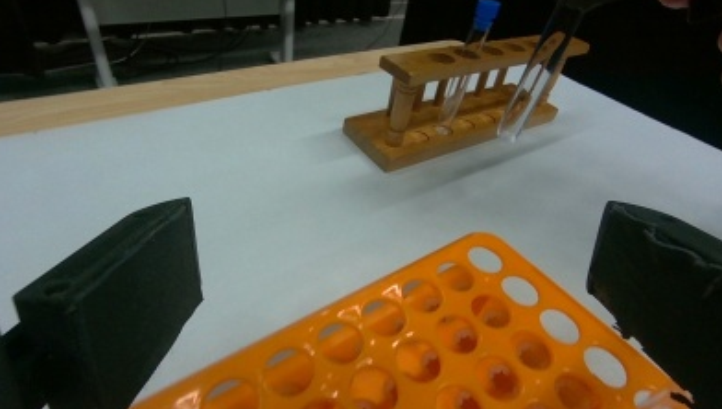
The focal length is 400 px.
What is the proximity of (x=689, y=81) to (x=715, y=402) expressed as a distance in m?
0.965

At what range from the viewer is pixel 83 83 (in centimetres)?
155.4

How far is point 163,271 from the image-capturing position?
0.073 m

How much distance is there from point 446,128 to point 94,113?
13.02 inches

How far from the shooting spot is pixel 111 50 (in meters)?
1.752

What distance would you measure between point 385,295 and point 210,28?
7.382 feet

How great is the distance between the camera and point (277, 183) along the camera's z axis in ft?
0.989

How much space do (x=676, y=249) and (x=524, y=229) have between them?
0.806ft

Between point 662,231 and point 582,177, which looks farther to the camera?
point 582,177

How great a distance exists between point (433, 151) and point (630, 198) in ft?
0.588

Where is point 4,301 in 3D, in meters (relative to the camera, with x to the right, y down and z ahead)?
(-0.183, 0.050, 0.202)

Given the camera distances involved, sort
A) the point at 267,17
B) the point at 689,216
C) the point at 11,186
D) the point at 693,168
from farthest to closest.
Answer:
the point at 267,17, the point at 693,168, the point at 689,216, the point at 11,186

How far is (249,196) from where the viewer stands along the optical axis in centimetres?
28.7

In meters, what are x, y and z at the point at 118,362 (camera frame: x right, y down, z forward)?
(-0.038, 0.025, 0.062)

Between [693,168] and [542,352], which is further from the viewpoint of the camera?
[693,168]

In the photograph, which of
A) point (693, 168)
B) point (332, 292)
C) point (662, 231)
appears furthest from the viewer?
point (693, 168)

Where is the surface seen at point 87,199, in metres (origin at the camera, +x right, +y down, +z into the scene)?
(-0.182, -0.003, 0.262)

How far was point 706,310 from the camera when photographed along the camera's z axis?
6.4cm

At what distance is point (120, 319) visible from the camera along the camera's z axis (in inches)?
2.46

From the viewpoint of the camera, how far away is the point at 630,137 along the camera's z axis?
44.7cm

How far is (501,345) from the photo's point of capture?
0.168m

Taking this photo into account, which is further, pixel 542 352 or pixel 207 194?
pixel 207 194

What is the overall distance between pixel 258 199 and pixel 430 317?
161mm
